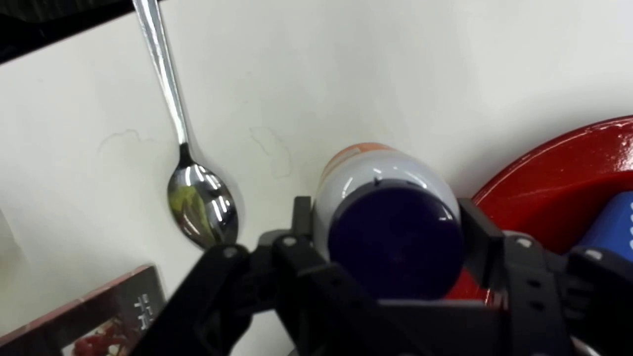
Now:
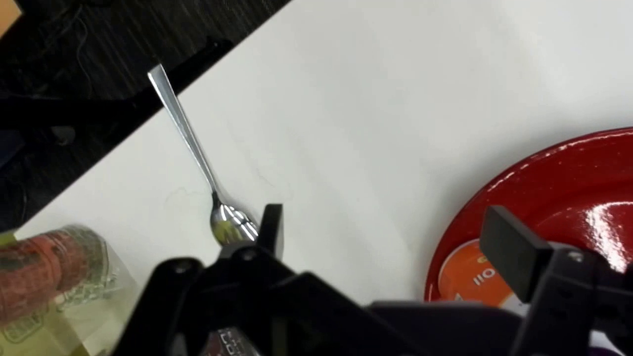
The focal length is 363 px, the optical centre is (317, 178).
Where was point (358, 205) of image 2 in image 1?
hidden
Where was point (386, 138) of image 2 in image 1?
[429, 121]
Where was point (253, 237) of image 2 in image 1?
[220, 212]
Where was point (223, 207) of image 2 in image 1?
[192, 167]
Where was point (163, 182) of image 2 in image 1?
[103, 115]
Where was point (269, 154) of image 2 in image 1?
[272, 109]
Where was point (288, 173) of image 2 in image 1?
[292, 138]
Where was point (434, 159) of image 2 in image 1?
[476, 157]
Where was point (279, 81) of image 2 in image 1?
[310, 17]
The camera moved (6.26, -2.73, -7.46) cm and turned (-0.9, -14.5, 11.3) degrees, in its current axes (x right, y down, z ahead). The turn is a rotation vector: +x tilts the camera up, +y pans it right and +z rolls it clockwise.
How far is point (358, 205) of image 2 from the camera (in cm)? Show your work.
Match in image 1: hidden, so can't triangulate
Estimated depth ≈ 29.6 cm
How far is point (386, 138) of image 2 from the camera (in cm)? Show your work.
Match in image 1: (429, 121)
Lens distortion: small
With the camera's turn undone = (429, 121) rotated by (0.9, 14.5, -11.3) degrees = (524, 75)
Parallax in x = 524 − 386 = 138 px
Pixels from centre = 524 − 317 = 207 px
Depth = (focal length × move right − pixels from centre × move ahead) / parallax = (363 × 6.26 − 207 × (-7.46)) / 138 = (2272.38 − (-1544.22)) / 138 = 3816.6 / 138 = 27.7 cm
